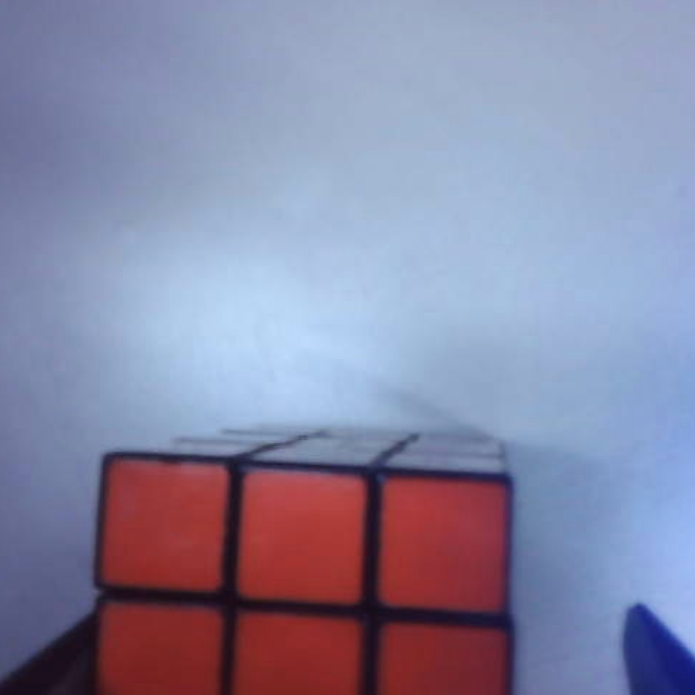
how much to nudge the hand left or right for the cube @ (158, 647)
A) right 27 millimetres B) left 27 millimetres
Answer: B
